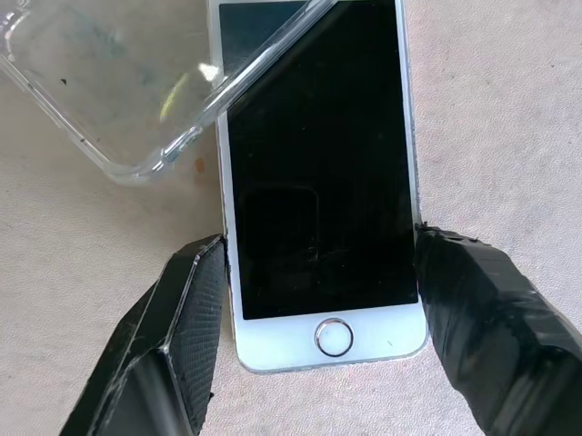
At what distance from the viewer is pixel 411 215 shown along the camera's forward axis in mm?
99

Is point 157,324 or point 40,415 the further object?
point 40,415

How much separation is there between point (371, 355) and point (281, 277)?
0.033m

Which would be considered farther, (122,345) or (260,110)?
(260,110)

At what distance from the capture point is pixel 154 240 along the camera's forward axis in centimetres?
10.8

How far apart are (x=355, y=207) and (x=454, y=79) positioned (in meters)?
0.054

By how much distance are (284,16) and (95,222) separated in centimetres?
8.1

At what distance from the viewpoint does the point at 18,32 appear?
0.353 ft

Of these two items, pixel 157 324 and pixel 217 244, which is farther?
pixel 217 244

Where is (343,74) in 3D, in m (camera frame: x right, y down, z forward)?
(0.016, -0.039, 0.098)

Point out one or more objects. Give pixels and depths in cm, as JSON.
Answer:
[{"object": "white smartphone", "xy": [318, 173], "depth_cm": 9.7}]

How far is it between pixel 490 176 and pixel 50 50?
140 millimetres

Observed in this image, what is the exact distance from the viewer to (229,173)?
9.7 centimetres

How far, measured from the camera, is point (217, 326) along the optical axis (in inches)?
3.63

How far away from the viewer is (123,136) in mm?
107

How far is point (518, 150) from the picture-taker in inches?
4.40

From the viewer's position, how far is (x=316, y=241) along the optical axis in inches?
3.83

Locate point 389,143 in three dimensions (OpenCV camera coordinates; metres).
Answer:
(0.028, -0.020, 0.099)
